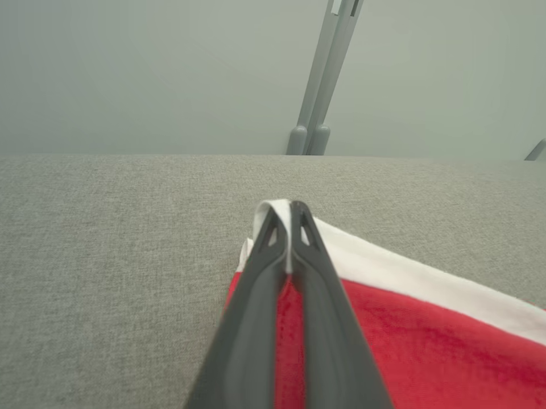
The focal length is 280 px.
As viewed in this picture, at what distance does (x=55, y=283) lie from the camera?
0.455ft

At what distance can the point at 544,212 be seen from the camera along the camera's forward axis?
28.0 cm

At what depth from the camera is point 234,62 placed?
47.1cm

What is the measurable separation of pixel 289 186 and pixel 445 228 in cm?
13.4

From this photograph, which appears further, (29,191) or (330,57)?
(330,57)

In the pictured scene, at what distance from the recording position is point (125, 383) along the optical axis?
11.4 cm

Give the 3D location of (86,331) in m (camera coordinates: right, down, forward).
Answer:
(-0.084, 0.057, 0.125)

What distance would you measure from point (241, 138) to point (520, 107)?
2.720 ft

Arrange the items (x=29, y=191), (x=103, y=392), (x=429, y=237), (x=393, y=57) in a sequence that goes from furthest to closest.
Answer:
1. (x=393, y=57)
2. (x=429, y=237)
3. (x=29, y=191)
4. (x=103, y=392)

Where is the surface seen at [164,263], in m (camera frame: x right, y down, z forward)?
(-0.061, 0.033, 0.157)

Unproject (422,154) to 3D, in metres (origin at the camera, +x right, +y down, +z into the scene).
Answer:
(0.438, -0.147, 0.791)

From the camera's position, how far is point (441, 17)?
0.52 meters

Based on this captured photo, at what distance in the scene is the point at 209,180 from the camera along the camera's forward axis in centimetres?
22.2

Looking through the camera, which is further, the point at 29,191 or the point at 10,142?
the point at 10,142

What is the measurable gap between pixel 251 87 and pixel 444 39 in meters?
0.43

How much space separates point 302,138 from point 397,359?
0.53 m

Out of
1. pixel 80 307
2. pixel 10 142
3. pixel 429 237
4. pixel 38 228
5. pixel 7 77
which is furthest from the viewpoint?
pixel 10 142

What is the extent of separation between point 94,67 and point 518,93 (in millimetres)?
1015

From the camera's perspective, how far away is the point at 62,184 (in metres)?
0.19

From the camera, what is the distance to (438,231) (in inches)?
8.67

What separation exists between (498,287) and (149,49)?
1.692ft

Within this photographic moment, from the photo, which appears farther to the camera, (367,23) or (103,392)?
(367,23)

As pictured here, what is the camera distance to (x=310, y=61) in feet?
1.67
